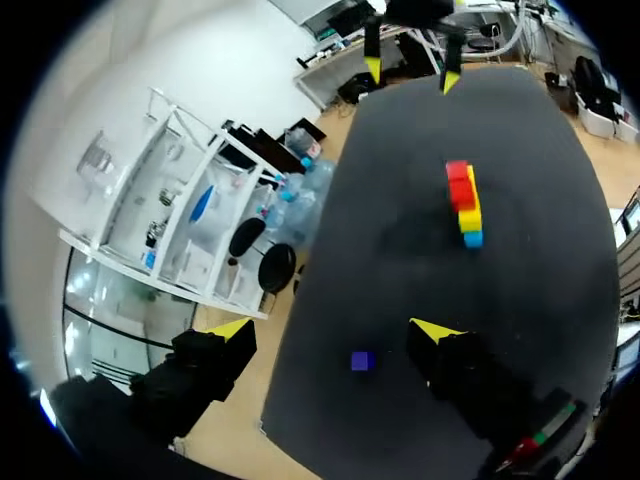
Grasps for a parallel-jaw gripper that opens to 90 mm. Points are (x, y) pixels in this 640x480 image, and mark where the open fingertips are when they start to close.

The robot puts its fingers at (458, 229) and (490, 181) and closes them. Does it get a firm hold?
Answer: No

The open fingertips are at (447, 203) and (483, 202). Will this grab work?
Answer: Yes

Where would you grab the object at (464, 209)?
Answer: [[444, 200], [484, 195]]

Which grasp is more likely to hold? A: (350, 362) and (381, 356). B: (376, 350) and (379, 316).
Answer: A

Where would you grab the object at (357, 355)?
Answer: [[359, 342], [364, 378]]

